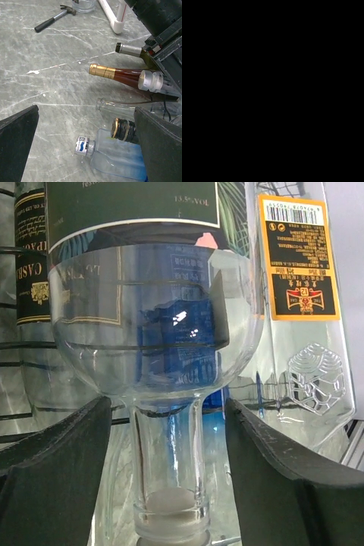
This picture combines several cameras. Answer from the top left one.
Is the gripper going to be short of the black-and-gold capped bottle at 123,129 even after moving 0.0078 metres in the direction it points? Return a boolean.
true
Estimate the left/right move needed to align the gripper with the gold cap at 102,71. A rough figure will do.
0.03 metres to the right
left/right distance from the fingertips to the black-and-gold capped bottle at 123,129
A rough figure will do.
0.05 metres to the right
